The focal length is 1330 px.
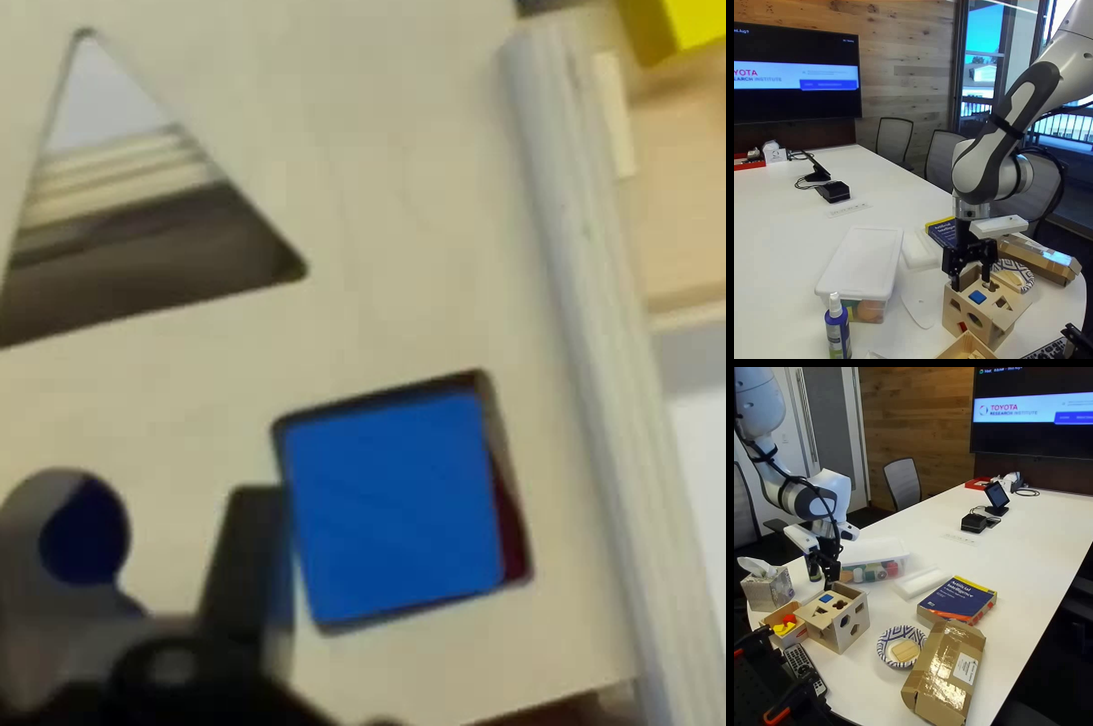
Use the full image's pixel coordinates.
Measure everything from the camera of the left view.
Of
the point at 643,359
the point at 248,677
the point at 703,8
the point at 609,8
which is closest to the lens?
the point at 248,677

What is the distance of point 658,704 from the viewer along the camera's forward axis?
19.6 cm

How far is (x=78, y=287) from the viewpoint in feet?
0.676

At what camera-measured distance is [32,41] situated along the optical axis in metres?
0.194

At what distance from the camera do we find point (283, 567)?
140 mm

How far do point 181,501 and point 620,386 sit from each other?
0.066 m

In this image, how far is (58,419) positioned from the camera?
0.636 feet

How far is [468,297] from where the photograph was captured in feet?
0.651

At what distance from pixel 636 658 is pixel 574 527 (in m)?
0.022

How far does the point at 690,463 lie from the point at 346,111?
0.175 m

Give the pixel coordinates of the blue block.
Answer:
[395, 504]

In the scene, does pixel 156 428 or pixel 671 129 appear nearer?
pixel 156 428

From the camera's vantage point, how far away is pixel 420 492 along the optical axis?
197 mm

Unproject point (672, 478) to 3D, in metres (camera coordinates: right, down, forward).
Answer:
(0.045, 0.017, 0.192)

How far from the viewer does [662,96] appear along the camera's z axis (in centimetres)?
32.8

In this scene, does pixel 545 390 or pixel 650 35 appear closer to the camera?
pixel 545 390

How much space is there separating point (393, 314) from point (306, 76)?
0.037m

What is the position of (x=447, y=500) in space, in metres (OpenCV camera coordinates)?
(0.013, 0.021, 0.197)
